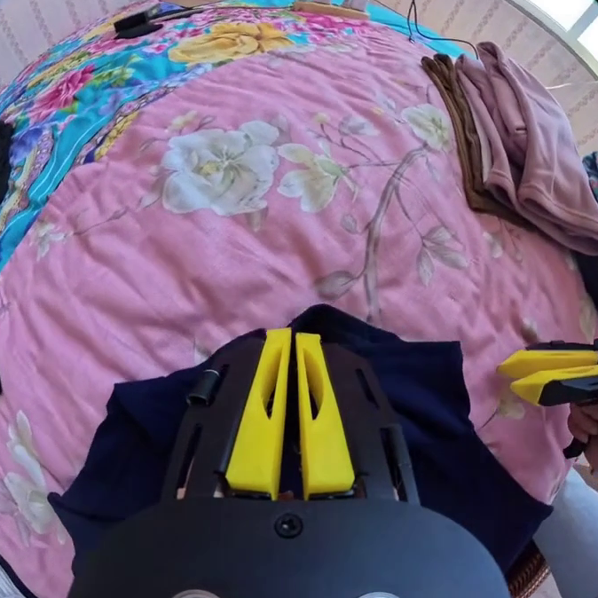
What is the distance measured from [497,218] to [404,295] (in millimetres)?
196

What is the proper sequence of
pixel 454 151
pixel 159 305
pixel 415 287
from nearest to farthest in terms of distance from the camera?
1. pixel 159 305
2. pixel 415 287
3. pixel 454 151

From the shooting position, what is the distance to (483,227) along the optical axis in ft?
0.807

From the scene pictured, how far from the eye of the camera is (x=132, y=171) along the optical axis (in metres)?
0.200

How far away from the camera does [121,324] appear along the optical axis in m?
0.167

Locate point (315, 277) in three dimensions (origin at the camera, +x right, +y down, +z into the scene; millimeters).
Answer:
(13, -18, 201)

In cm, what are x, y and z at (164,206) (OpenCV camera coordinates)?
(-11.3, -8.1, 18.9)

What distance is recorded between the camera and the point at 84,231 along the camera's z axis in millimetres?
182

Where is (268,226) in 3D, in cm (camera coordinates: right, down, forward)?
(-2.5, -5.9, 20.0)

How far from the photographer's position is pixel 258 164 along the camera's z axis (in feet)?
0.689

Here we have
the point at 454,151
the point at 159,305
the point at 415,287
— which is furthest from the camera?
the point at 454,151

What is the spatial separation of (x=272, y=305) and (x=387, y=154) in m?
0.201

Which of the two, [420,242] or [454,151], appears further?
[454,151]

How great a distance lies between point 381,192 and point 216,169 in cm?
15.4

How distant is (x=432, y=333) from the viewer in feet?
0.675

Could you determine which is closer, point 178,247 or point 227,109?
point 178,247

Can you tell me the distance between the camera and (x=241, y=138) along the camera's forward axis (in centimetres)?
21.5

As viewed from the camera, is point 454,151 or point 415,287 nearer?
point 415,287

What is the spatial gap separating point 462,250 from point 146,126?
0.376 metres

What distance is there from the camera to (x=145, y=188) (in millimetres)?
191

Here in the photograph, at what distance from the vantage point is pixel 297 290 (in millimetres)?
197

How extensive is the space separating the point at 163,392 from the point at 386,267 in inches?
8.00

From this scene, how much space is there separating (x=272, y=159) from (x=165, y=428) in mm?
238
